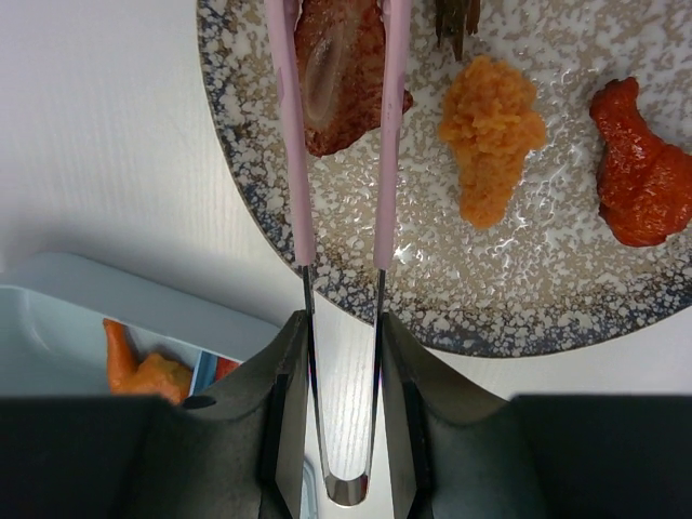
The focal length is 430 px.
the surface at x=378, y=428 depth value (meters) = 0.30
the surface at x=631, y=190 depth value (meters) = 0.17
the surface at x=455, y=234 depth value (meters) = 0.21
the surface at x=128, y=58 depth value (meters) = 0.19
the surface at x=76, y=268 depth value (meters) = 0.23
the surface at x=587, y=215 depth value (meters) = 0.20
